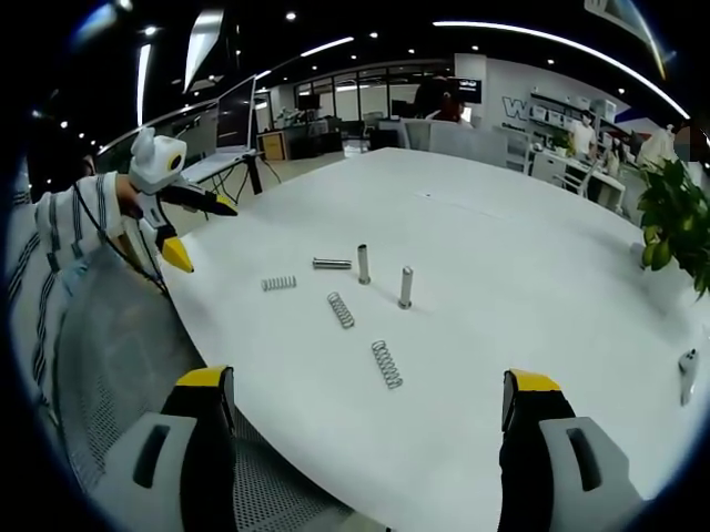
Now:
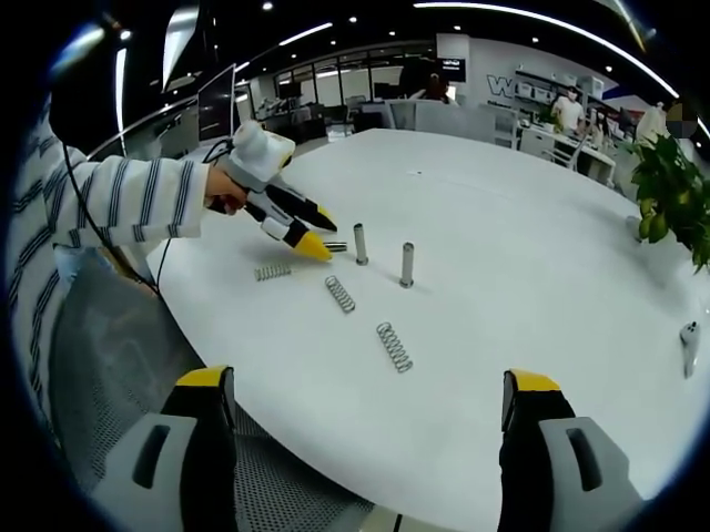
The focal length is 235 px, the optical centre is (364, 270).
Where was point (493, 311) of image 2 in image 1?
[487, 336]
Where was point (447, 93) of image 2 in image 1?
[462, 114]
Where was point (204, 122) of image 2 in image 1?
[223, 129]
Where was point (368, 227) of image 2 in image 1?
[372, 248]
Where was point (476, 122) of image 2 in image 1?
[489, 144]
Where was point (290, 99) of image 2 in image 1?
[308, 110]
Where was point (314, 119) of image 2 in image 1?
[331, 132]
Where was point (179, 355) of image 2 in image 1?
[181, 354]
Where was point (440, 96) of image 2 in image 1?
[455, 117]
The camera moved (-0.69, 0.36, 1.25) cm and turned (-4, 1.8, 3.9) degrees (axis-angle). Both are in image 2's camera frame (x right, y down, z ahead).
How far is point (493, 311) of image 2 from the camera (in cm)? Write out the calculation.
Match in image 1: (487, 336)
Lens distortion: too large to triangulate
Depth ≈ 24.0 cm
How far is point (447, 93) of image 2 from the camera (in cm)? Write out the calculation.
Match in image 1: (462, 114)
Lens distortion: too large to triangulate
Depth ≈ 135.8 cm
